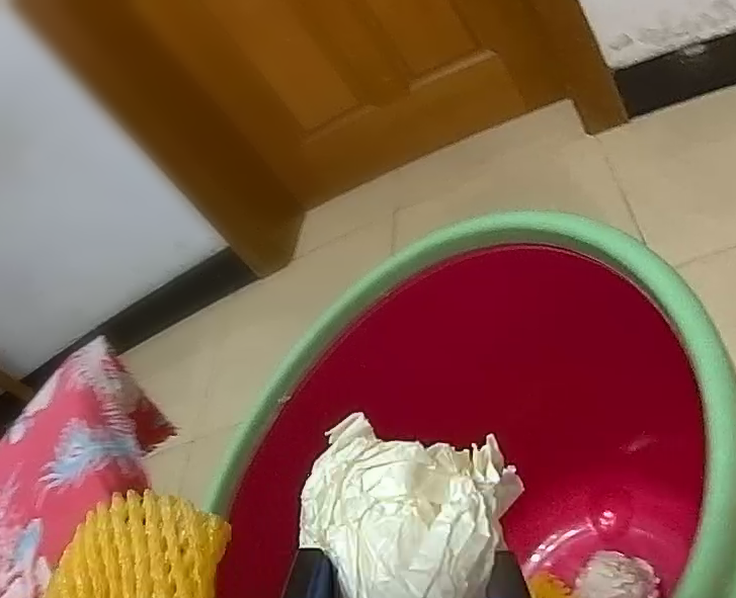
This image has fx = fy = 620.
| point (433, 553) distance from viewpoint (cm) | 10.7 |
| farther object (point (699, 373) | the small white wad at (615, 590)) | small white wad at (615, 590) |
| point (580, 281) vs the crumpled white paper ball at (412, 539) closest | crumpled white paper ball at (412, 539) |
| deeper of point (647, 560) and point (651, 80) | point (651, 80) |
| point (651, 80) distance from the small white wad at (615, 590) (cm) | 114.4 |
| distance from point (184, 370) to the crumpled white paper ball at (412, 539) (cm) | 152.1 |
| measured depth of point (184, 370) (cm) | 154.5 |
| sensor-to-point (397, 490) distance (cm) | 11.6 |
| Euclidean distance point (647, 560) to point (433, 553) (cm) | 32.4 |
